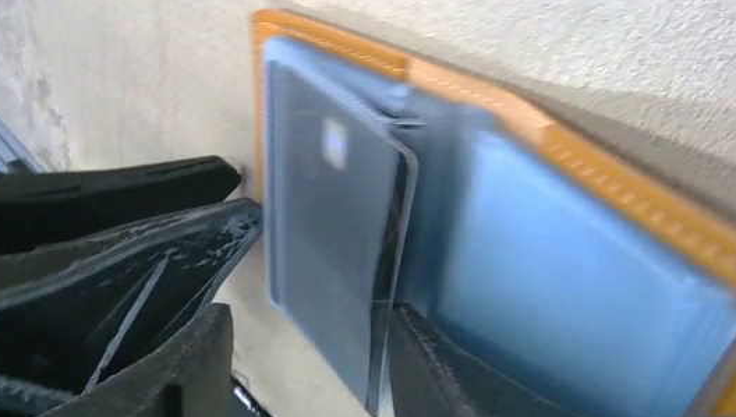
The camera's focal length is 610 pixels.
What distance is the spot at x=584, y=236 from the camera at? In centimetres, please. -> ~10.2 centimeters.
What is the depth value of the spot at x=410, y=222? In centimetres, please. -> ~13.8 centimeters.
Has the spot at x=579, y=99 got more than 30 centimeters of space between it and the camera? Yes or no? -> No.
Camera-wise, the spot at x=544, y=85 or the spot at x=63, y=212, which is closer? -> The spot at x=544, y=85.
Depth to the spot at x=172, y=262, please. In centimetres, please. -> ~17.9 centimeters.
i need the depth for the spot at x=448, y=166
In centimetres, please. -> ~12.6 centimeters.
